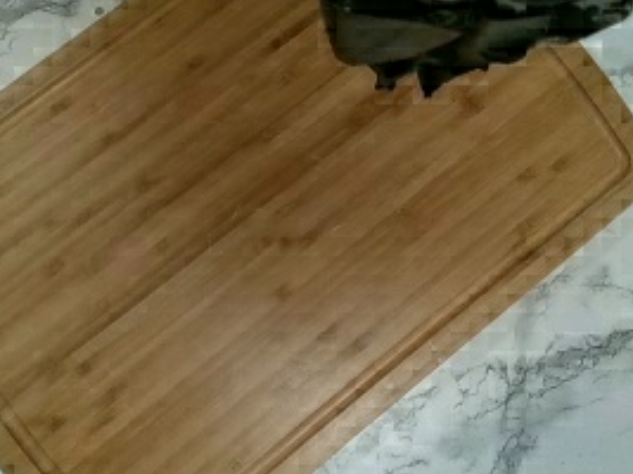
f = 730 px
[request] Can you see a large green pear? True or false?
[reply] false
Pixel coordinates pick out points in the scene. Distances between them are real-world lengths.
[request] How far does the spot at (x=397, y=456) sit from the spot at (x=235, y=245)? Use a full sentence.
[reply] A straight line from the spot at (x=235, y=245) to the spot at (x=397, y=456) would be 15.2 centimeters long.
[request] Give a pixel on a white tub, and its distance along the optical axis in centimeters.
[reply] No white tub in view, so I can't say.
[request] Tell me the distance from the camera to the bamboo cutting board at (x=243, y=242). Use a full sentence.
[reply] From where the picture was taken, the bamboo cutting board at (x=243, y=242) is about 43.1 centimeters away.
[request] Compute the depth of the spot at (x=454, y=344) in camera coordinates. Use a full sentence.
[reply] From the lens, the spot at (x=454, y=344) is about 43.1 centimeters away.
